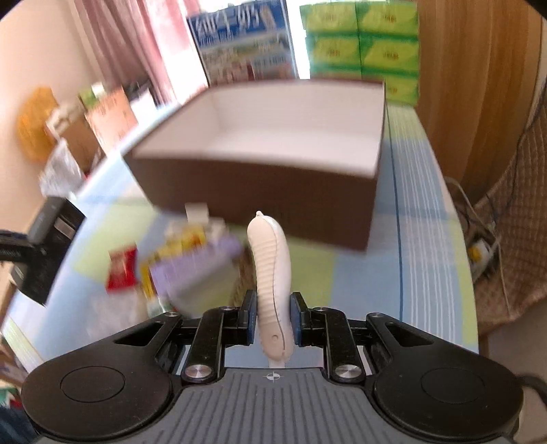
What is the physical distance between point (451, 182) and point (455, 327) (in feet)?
2.49

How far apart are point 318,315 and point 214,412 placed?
0.06m

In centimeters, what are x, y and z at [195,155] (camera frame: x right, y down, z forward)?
(-8.4, -8.8, 26.2)

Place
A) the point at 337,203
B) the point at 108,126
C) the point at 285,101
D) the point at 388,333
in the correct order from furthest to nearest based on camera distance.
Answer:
the point at 108,126 > the point at 285,101 > the point at 337,203 > the point at 388,333

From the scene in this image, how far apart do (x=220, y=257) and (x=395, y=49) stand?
0.54m

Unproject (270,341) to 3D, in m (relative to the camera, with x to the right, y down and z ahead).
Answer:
(-0.001, 0.055, 0.125)

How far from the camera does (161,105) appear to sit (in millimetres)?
1541

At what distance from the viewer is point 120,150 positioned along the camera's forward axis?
62.9cm

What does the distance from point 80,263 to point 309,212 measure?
0.42m

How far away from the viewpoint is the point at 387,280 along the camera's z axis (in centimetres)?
26.1

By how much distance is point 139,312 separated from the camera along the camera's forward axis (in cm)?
28.5

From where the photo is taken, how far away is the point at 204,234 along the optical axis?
321 mm

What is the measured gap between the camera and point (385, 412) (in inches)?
1.61

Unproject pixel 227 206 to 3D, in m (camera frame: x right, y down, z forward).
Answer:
(-0.056, -0.037, 0.315)

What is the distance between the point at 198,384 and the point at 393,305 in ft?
0.79

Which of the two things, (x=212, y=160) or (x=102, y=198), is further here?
(x=102, y=198)

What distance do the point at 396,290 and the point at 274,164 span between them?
0.18m

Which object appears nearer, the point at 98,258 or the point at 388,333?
the point at 388,333

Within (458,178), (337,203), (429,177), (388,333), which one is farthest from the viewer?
(458,178)

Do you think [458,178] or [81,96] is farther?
[81,96]

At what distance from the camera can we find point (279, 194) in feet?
0.85

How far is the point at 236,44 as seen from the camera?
0.47m

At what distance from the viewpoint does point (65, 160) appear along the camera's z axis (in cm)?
95.1
